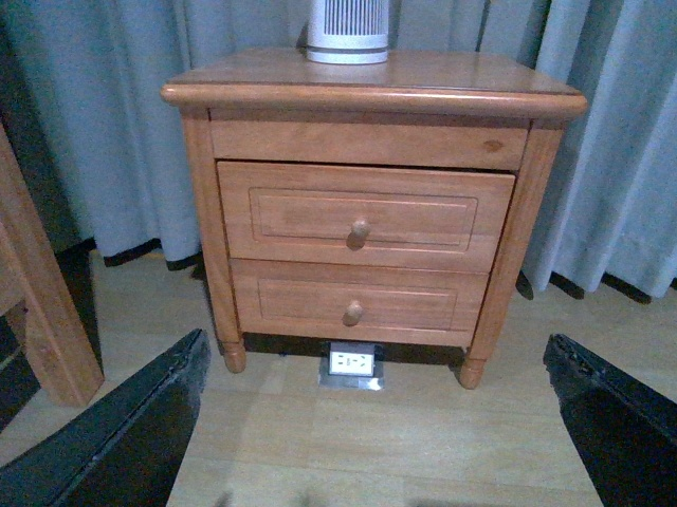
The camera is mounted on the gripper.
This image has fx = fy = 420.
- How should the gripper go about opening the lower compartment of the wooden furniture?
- Grip the round knob at its center and pull straight out, slowly.
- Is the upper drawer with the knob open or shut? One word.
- Shut
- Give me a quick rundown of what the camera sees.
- A wooden cabinet on short legs stands on a pale floor in front of blue curtains, with a white cylindrical object on top. A small metallic plate-like fitting with a white center sits on the floor by the cabinet's base. Two dark gripper fingers come in from the lower left and right, and part of another wooden piece shows at the left edge.
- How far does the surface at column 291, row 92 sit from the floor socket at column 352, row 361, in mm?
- About 482 mm, straight-line.
